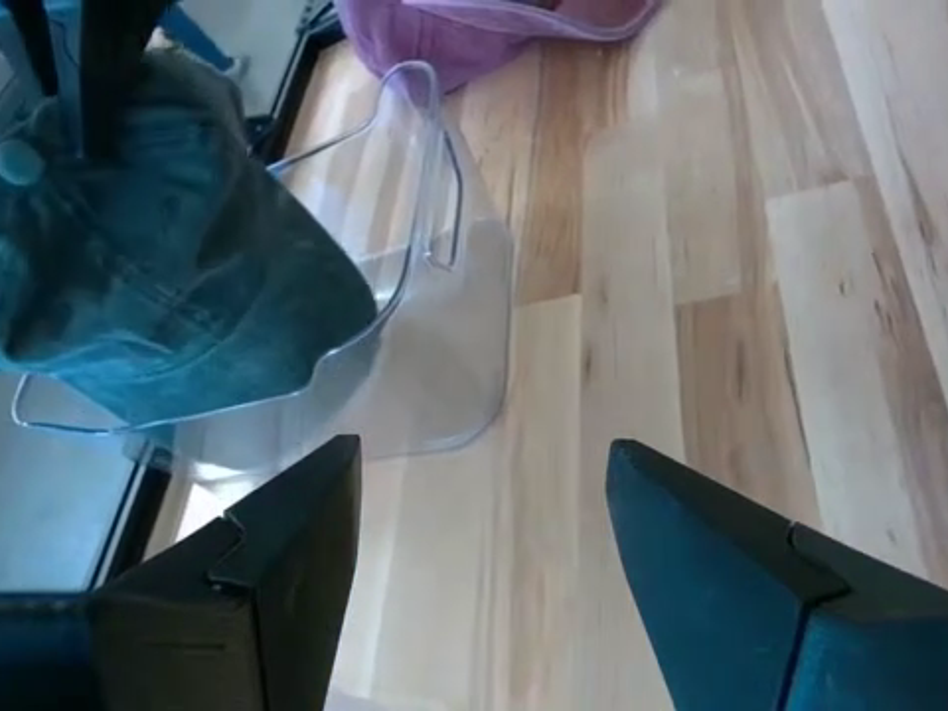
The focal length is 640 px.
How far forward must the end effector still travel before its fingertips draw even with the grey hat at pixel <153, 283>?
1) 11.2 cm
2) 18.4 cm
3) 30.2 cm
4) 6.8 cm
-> 2
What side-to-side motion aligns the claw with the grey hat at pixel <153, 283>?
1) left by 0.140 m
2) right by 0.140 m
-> 1
